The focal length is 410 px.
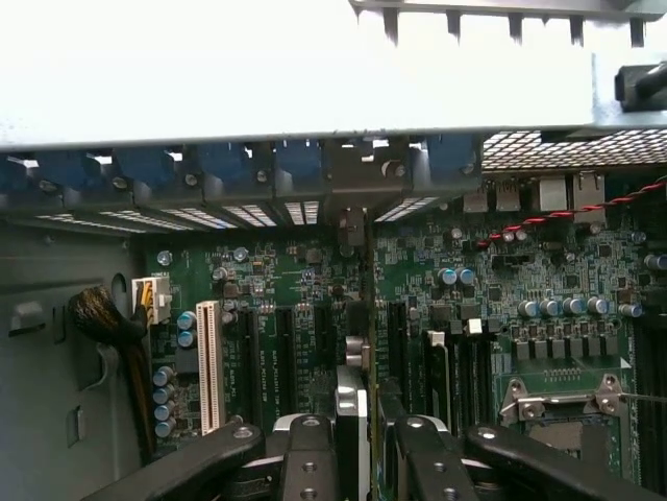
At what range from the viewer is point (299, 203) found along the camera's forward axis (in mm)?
133

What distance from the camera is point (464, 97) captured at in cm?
8.0

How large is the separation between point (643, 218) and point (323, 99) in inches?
9.57

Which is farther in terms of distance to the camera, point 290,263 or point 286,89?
point 290,263

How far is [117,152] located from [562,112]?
102mm

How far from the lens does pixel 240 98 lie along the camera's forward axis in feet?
0.254

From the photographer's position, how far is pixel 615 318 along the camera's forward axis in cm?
23.6

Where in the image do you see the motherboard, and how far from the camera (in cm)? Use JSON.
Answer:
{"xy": [500, 283], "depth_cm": 23.3}

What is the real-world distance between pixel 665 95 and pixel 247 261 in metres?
0.188

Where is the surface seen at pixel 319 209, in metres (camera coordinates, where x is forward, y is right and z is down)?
(0.154, -0.005, -0.017)

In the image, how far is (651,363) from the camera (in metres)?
0.235

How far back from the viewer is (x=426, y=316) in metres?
0.231

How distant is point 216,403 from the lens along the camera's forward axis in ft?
0.697

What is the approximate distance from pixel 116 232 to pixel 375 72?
16.1 centimetres

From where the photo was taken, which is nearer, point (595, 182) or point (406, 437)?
point (406, 437)

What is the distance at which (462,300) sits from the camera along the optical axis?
232 mm

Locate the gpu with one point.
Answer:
[352,402]

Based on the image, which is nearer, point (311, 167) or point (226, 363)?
point (311, 167)

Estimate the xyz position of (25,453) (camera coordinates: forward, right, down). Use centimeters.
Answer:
(13.8, -10.4, 6.7)
